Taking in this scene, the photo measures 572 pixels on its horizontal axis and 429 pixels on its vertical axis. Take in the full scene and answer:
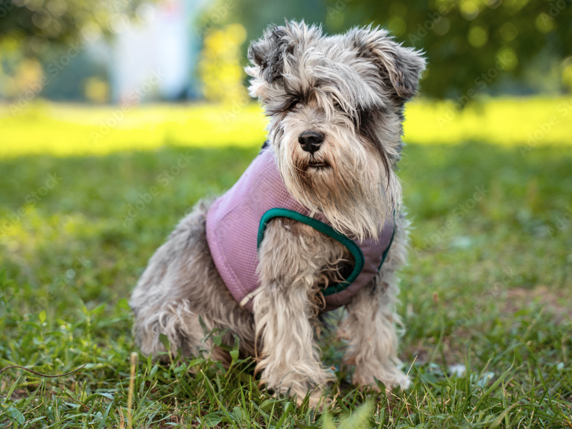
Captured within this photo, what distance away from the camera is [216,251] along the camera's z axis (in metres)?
2.79

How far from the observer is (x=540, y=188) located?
6.62 m

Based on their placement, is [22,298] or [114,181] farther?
[114,181]

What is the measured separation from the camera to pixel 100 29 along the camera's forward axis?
1378 cm

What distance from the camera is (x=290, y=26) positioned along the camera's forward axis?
246cm

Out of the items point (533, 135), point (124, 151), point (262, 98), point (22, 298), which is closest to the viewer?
point (262, 98)

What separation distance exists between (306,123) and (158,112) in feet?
59.4

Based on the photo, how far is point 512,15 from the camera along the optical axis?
6.25m

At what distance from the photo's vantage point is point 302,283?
252cm

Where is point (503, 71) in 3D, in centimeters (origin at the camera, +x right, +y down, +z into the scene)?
(340, -224, 753)

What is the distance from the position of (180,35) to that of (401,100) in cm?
3850

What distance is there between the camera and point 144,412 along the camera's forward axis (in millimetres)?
2321

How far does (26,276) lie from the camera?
4.25 meters

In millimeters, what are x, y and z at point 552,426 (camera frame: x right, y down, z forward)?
(1225, 974, 2208)

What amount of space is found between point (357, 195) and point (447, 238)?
328 cm

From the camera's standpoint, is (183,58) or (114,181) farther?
(183,58)

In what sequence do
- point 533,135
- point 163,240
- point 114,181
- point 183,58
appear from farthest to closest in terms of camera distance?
point 183,58, point 533,135, point 114,181, point 163,240

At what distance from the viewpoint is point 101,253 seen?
4935 mm

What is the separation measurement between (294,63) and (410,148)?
838 cm

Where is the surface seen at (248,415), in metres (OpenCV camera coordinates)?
(-0.18, 0.97, 2.35)

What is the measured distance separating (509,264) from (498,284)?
0.49m

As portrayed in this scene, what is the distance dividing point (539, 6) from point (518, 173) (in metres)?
2.70

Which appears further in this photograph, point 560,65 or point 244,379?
point 560,65
